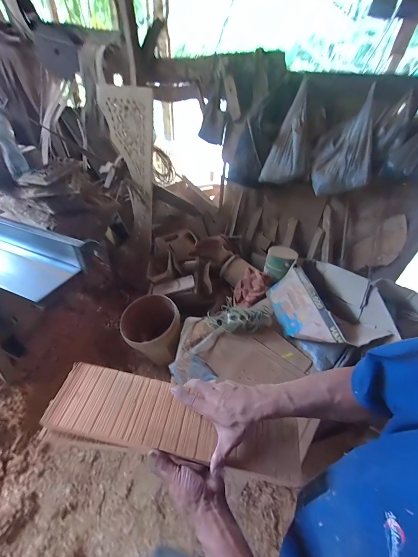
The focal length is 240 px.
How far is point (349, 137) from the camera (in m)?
1.041
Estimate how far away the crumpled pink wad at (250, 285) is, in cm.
143.9
